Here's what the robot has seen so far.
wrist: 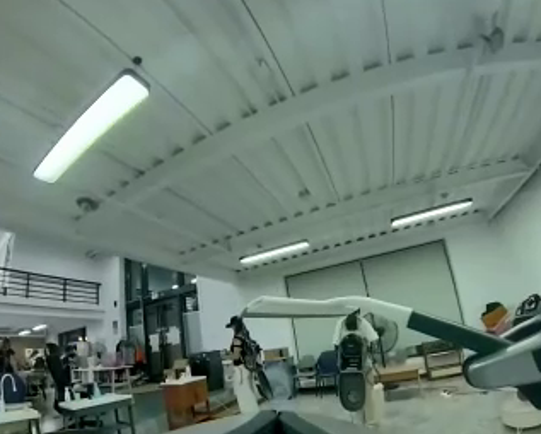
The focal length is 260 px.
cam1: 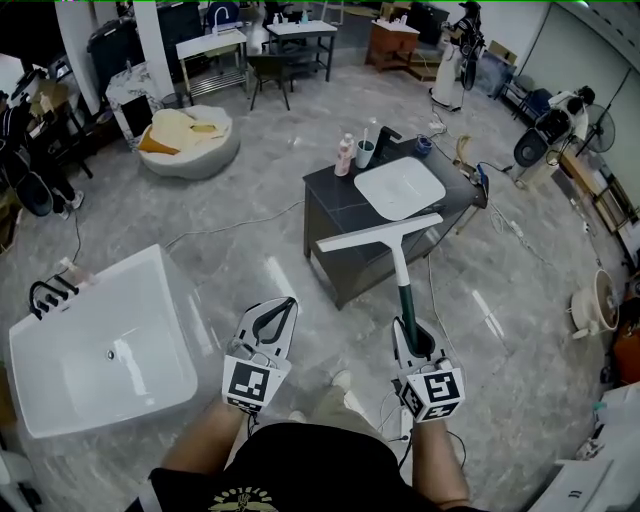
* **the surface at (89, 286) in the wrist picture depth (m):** 6.0
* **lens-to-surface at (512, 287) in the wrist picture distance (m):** 3.7
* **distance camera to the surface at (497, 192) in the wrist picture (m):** 3.7
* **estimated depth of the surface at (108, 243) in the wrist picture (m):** 3.2
